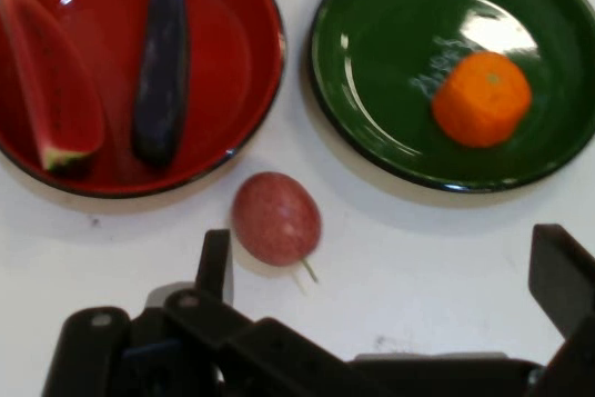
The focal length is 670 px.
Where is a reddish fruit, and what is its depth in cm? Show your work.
Location: (276, 219)
Edges: (241, 185), (310, 254)
Size in pixels = sqrt((310 - 241)^2 + (254 - 185)^2) = 98 px
Physical size ≈ 6.6 cm
Depth = focal length * physical size / size in pixels = 670 * 6.6 / 98 = 45.1 cm
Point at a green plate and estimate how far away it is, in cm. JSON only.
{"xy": [375, 86], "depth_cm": 53.2}
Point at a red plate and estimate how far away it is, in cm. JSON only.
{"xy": [231, 29], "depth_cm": 55.9}
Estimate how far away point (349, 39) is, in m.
0.544
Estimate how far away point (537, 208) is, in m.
0.486
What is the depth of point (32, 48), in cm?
48.0
